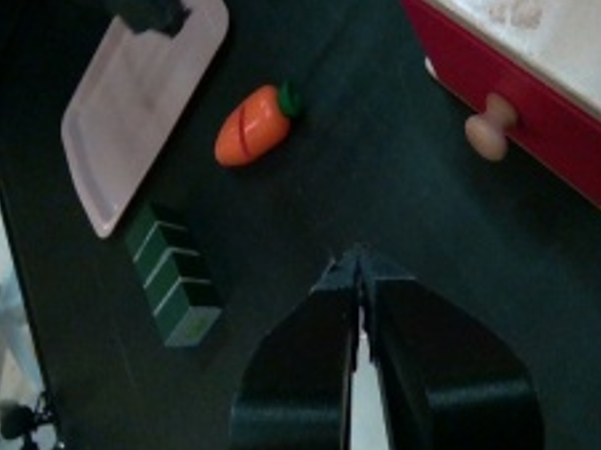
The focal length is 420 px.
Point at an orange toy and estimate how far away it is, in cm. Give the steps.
Pixel: (251, 126)
Edges: (220, 158), (294, 94)
Apparent size = sqrt((294 - 220)^2 + (158 - 94)^2) = 98 px
Actual size: about 7.5 cm
Depth = focal length * actual size / apparent size = 420 * 7.5 / 98 = 32.1 cm
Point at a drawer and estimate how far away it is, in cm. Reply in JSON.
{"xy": [543, 1], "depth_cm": 16.1}
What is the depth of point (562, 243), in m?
0.247
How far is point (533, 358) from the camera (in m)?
0.244
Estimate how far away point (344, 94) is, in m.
0.337
